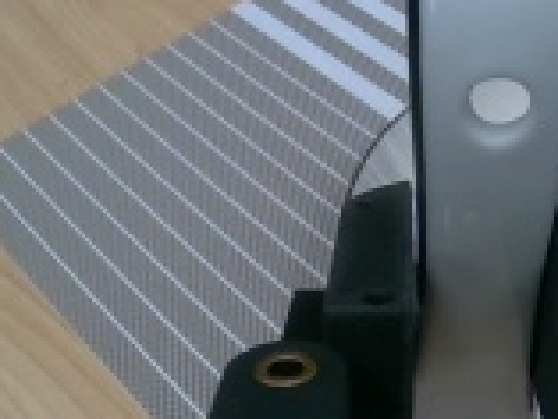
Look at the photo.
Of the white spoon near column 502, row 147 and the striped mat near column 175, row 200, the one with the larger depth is the striped mat.
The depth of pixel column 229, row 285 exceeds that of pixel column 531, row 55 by 21.2 cm.
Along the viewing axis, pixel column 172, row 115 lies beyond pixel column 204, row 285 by 5.8 cm.
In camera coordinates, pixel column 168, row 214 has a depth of 31.5 cm.
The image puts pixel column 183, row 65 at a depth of 37.0 cm.
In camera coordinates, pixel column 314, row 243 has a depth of 29.6 cm.
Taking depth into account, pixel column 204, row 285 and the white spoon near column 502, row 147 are 21.8 cm apart.
